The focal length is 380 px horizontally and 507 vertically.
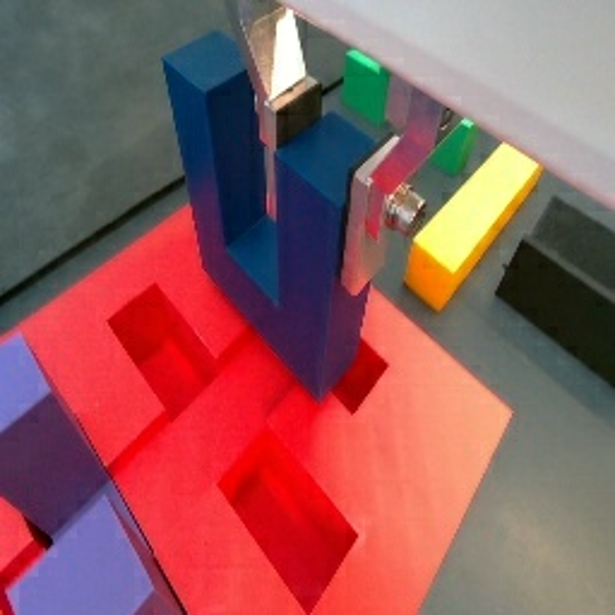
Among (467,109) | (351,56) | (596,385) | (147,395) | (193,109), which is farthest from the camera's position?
(351,56)

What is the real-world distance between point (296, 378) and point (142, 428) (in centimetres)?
8.4

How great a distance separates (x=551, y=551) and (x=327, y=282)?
0.195m

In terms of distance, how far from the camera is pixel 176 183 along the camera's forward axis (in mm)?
371

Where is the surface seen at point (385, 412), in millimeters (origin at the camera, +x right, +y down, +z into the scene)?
(45, 41, 200)

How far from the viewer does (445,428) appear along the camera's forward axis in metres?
0.196

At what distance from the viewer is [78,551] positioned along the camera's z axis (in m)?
0.112

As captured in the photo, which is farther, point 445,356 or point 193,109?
point 445,356

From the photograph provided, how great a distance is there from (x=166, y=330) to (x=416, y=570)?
0.627ft

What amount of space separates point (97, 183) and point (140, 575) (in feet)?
0.942

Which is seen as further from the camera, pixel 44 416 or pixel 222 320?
pixel 222 320

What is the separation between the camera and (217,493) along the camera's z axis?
0.575 ft

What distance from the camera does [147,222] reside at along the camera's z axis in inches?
13.46

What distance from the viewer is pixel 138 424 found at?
19.2cm

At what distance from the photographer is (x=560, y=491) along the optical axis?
0.237m

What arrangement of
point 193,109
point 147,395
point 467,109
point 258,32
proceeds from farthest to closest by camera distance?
point 147,395 > point 193,109 > point 258,32 > point 467,109

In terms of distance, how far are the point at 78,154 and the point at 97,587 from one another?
0.956 feet

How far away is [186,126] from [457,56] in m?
0.139

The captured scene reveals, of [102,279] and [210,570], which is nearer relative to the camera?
[210,570]

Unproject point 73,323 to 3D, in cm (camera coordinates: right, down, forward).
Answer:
(-13.3, 0.6, 21.9)

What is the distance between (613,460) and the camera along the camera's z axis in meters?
0.249

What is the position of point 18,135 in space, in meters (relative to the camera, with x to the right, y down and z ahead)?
(-0.221, -0.102, 0.291)

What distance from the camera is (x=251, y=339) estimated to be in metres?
0.231
